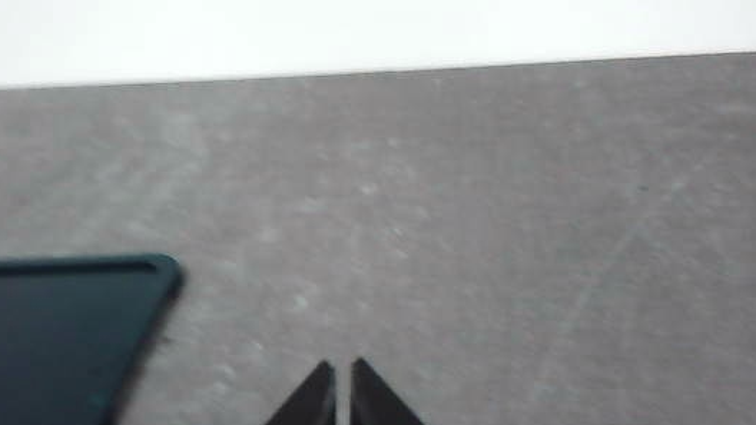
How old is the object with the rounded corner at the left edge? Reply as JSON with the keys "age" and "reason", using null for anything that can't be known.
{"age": null, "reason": "The photo doesn't show how old it is."}
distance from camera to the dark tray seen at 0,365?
roughly 13.0 inches
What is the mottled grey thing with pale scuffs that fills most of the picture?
It is a flat, worn surface, such as a tabletop or floor.
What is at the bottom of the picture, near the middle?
The two tips of the gripper
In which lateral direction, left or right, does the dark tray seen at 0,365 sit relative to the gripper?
left
